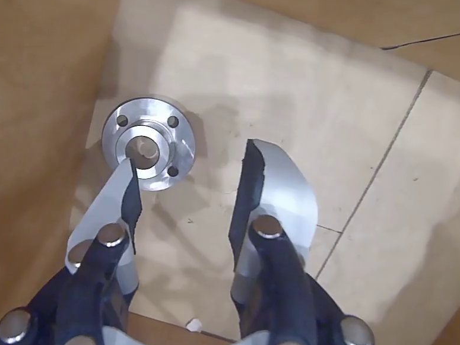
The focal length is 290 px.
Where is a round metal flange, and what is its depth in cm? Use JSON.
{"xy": [148, 131], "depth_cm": 16.0}
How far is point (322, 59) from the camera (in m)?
0.156
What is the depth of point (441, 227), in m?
0.178
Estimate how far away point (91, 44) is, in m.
0.138
